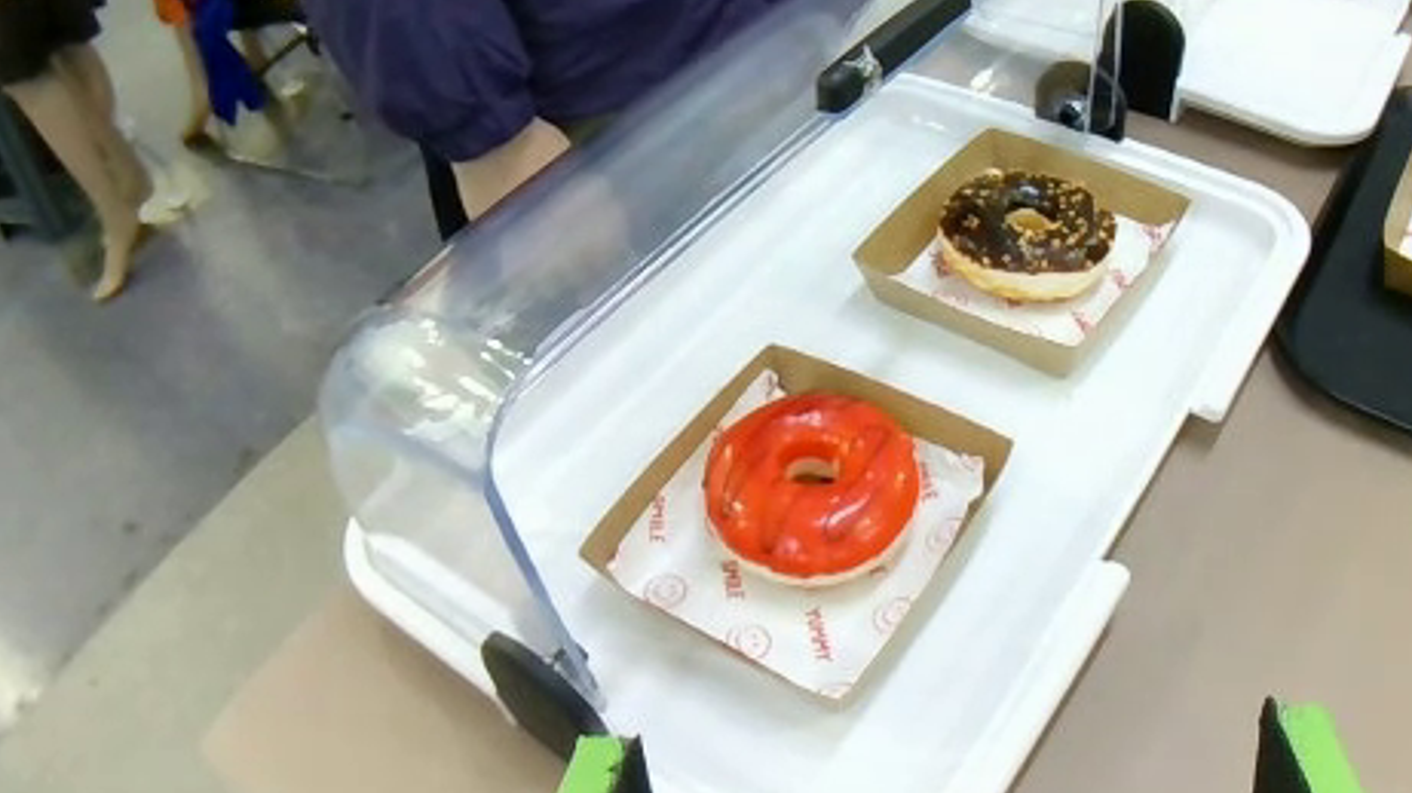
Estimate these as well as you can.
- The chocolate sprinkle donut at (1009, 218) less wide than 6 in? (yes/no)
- Yes.
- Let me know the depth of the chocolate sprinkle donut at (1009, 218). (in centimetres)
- Approximately 57.8 cm.
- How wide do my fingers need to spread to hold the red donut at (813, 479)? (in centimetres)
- Approximately 8.8 cm.
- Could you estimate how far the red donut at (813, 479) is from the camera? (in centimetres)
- Approximately 46.8 cm.
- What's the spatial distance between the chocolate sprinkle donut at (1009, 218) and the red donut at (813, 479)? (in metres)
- Approximately 0.197 m.
